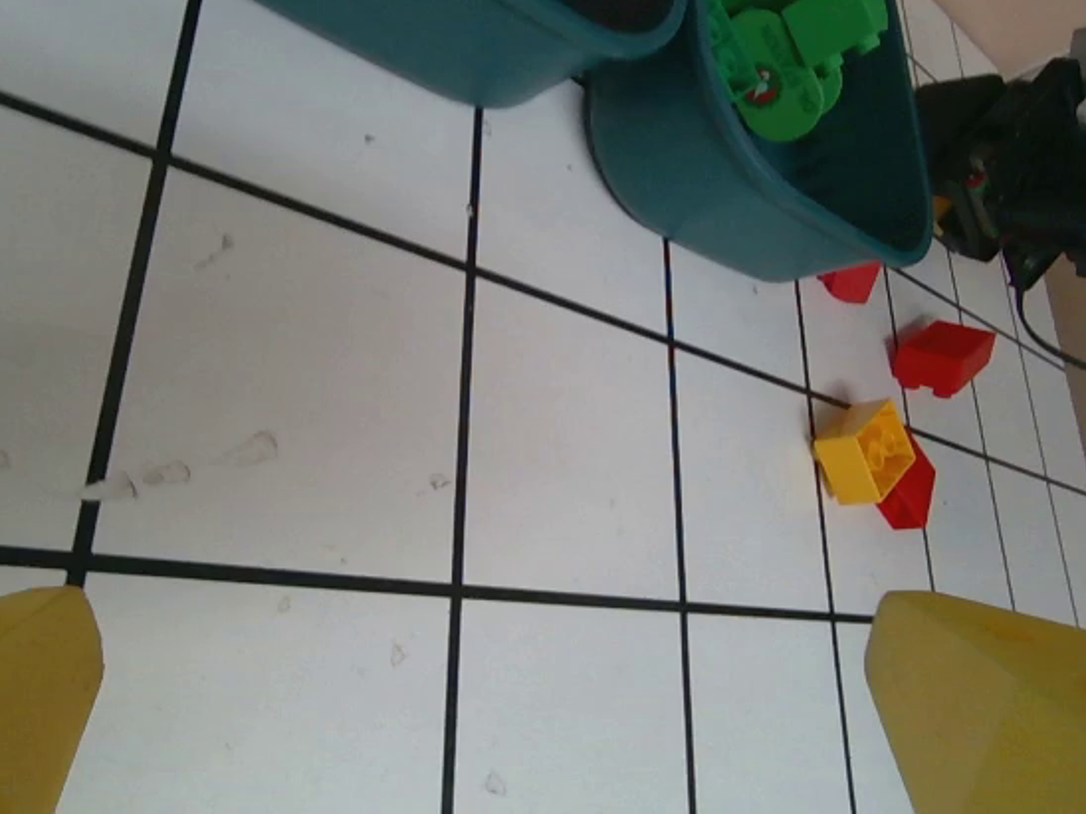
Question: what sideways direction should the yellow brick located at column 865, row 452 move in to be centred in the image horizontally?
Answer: left

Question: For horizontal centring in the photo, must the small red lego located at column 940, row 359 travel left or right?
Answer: left

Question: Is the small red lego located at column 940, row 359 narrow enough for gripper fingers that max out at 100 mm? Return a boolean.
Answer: true

